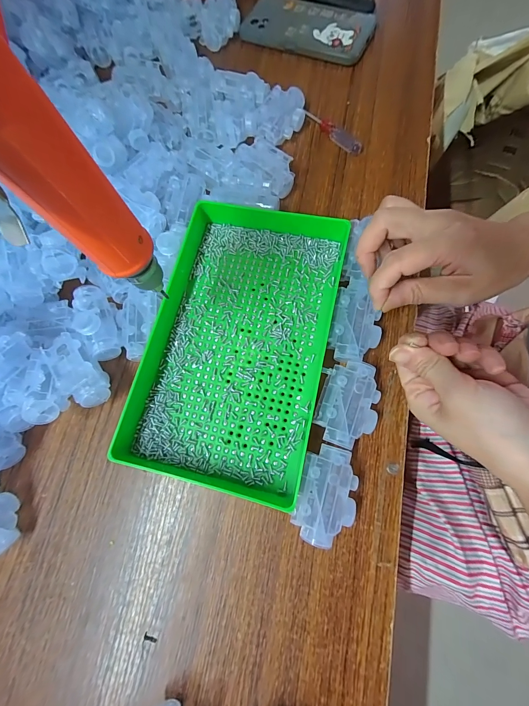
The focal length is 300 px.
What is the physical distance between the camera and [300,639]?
216 millimetres

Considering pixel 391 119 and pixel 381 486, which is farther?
pixel 391 119

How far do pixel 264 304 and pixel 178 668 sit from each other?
29.1 centimetres

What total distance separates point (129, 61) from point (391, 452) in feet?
1.75

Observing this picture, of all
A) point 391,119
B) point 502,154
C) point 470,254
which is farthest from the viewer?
point 502,154

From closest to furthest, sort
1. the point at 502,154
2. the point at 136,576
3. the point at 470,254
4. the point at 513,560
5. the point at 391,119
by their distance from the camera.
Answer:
the point at 470,254, the point at 136,576, the point at 513,560, the point at 391,119, the point at 502,154

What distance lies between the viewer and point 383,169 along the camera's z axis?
1.048 ft

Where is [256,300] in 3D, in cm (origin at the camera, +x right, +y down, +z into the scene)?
(-0.8, -5.0, 28.1)

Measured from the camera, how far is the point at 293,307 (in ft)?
0.90

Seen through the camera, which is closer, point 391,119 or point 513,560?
point 513,560

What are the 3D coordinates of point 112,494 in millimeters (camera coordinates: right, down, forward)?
(-133, 123, 257)

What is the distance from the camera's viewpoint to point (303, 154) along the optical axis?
33.8cm

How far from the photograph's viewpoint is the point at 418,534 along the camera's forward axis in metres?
0.31

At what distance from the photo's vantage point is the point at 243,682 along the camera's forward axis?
0.695ft

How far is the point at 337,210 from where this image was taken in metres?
0.31

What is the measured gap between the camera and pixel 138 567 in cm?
23.8

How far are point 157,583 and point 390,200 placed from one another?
1.143 feet

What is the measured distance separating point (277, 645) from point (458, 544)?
20.4 centimetres

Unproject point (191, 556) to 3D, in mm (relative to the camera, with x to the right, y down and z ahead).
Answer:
(-59, 164, 238)

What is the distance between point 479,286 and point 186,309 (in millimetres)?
241

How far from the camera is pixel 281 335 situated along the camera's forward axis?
0.27 meters

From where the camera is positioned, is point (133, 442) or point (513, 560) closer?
point (133, 442)

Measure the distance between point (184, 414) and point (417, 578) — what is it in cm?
29.2
